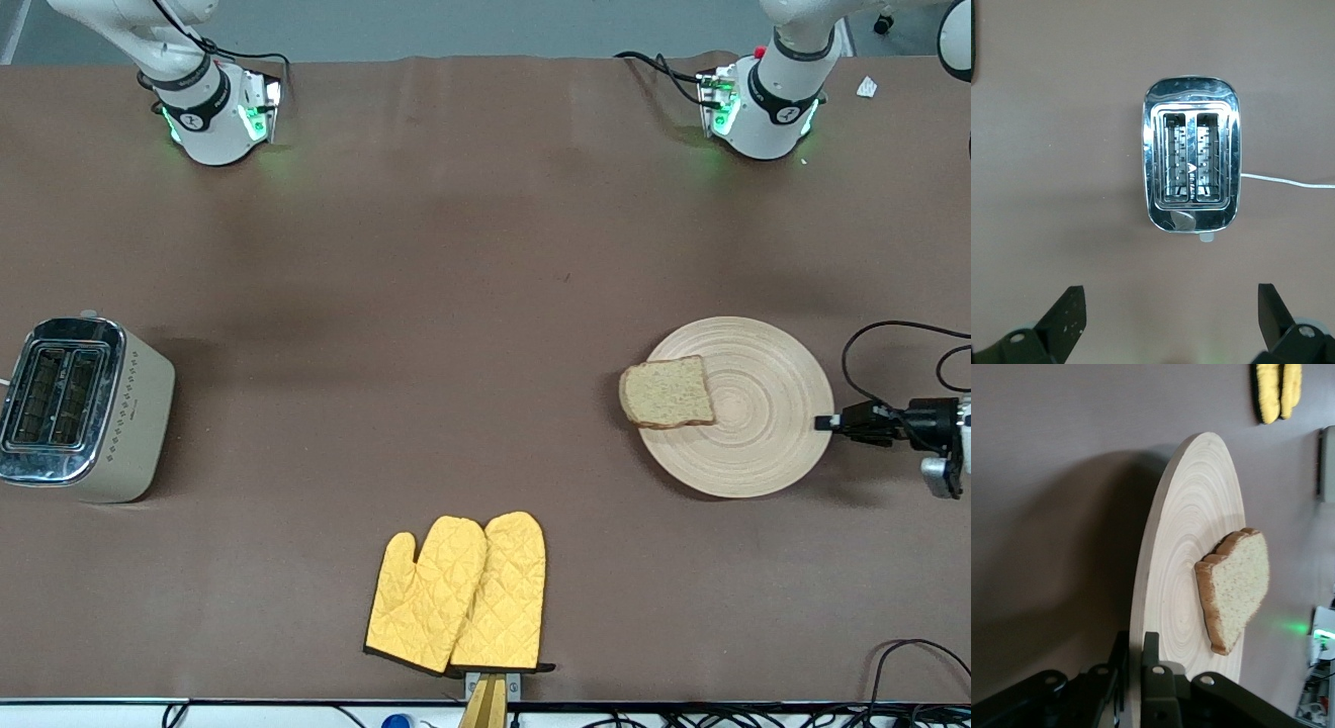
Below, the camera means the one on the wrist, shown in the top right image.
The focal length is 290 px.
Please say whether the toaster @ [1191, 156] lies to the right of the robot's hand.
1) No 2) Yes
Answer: 2
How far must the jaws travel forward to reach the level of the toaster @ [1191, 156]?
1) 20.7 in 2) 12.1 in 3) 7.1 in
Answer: 2
